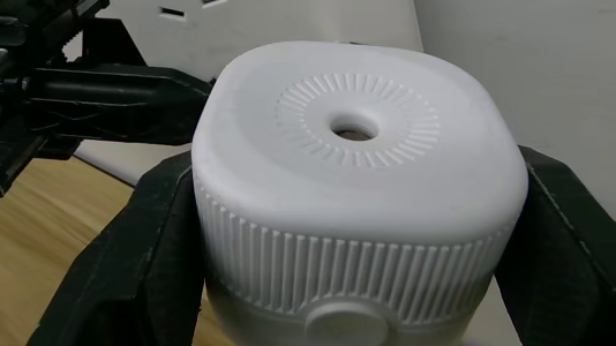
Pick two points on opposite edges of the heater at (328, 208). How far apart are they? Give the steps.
True size ≈ 5.0 cm
Edges: (195, 195), (513, 226)
Size in pixels = √((513 - 195)² + (226 - 195)²) = 320 px
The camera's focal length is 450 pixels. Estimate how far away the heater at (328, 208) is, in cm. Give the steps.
Depth = focal length × true size / size in pixels = 450 × 5.0 / 320 = 7.0 cm
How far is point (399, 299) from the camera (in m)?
0.07
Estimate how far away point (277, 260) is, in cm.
6.6
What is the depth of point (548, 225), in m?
0.07
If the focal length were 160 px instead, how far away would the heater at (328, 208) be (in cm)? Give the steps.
Depth = focal length × true size / size in pixels = 160 × 5.0 / 320 = 2.5 cm
